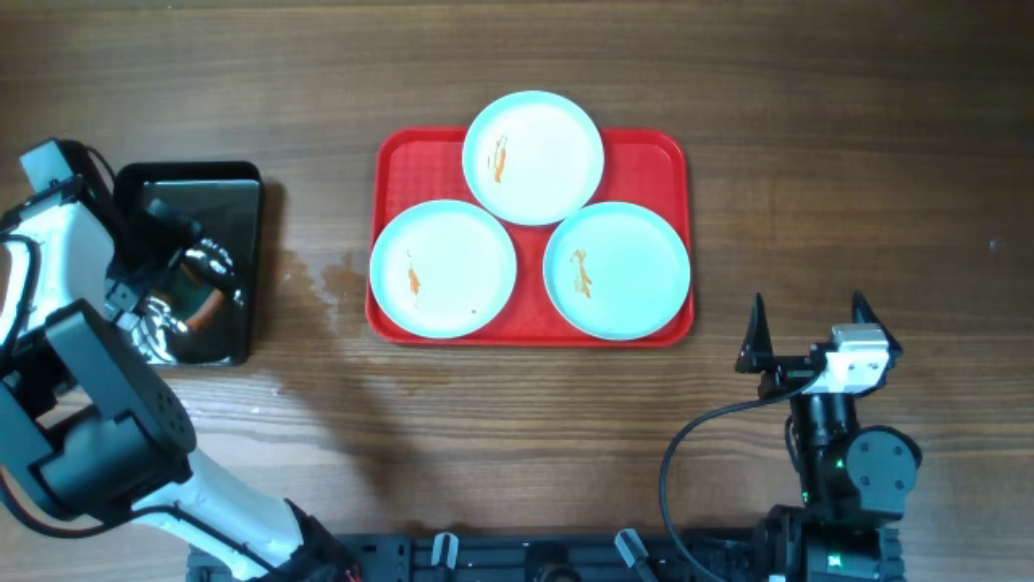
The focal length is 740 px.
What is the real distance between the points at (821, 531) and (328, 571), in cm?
46.9
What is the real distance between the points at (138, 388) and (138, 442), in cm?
3.5
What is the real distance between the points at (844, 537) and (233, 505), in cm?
51.8
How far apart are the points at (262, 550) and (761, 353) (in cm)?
48.2
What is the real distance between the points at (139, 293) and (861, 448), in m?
0.724
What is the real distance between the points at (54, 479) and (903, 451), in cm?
61.7
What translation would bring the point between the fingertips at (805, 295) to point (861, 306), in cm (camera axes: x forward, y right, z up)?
-2.2, 4.7, -1.1
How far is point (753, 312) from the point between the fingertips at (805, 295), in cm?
5.5
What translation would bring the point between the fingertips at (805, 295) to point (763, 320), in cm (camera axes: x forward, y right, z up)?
-2.8, -5.2, -2.5
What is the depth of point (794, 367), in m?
0.686
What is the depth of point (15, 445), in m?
0.457
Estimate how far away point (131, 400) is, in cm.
47.1
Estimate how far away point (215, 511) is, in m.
0.568
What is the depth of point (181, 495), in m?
0.531
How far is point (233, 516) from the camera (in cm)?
58.7
